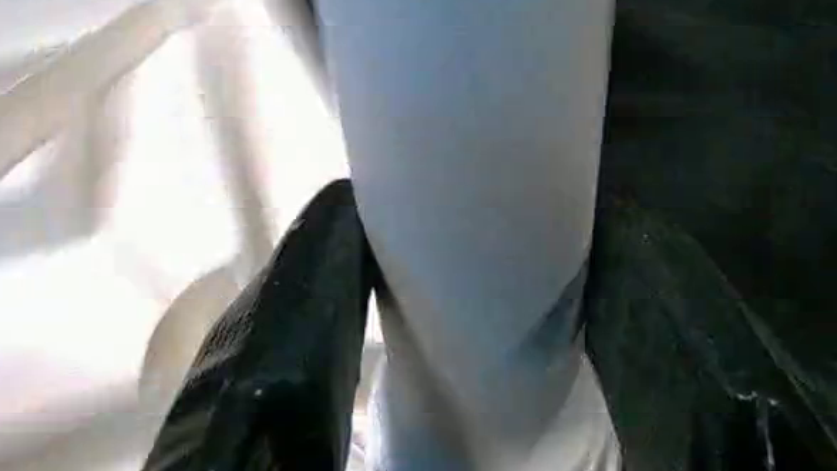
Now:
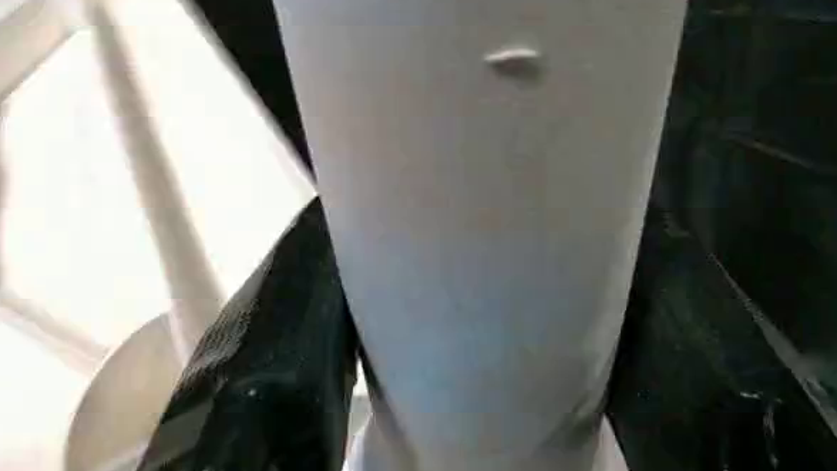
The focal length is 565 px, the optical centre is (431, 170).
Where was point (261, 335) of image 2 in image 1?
on the gripper
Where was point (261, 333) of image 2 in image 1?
on the gripper
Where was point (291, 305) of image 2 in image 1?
on the gripper
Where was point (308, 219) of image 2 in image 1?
on the gripper
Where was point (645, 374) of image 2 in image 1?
on the gripper
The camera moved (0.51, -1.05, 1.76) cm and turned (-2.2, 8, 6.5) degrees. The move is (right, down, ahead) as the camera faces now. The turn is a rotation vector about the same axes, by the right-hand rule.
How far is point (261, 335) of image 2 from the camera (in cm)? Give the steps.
In image 1: it moves with the camera, so can't triangulate
Depth ~ 6.2 cm
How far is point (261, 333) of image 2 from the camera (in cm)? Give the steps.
In image 1: it moves with the camera, so can't triangulate
Depth ~ 6.2 cm
